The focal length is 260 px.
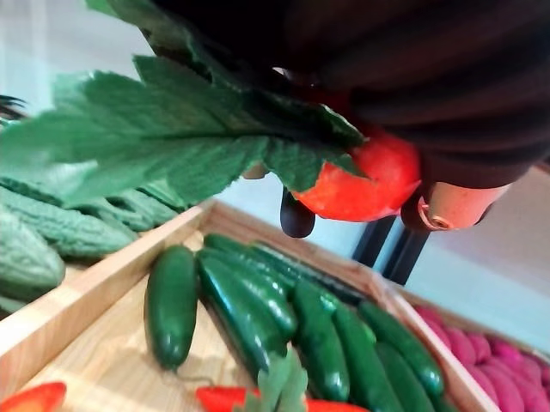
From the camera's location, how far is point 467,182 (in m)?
0.090

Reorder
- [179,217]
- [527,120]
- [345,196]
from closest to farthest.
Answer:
[527,120], [345,196], [179,217]

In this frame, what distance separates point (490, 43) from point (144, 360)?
10.25 inches

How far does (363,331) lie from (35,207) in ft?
1.146

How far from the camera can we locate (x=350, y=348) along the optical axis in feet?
0.854

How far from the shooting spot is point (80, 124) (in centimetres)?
6.5

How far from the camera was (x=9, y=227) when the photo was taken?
17.1 centimetres

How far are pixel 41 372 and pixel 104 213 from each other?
15.5cm

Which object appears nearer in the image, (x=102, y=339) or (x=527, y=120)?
(x=527, y=120)

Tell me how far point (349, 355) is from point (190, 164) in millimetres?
252

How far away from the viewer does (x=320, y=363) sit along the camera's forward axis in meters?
0.235

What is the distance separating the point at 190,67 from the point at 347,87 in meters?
0.048

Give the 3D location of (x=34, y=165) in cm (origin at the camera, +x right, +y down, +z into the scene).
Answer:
(-6.2, -1.2, 6.4)

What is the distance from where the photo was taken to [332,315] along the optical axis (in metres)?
0.299

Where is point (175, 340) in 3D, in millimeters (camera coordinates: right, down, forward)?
(-86, 101, 210)

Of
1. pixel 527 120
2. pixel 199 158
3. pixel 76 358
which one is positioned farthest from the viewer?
pixel 76 358

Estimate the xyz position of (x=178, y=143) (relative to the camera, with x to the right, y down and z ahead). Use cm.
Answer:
(-3.0, -2.0, 7.4)

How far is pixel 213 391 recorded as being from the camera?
17.9 cm

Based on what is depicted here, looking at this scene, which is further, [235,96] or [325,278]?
[325,278]

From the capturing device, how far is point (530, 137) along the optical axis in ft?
0.182

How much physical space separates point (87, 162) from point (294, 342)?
0.838ft

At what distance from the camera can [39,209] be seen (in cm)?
24.2

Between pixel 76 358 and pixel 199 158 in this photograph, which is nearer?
pixel 199 158
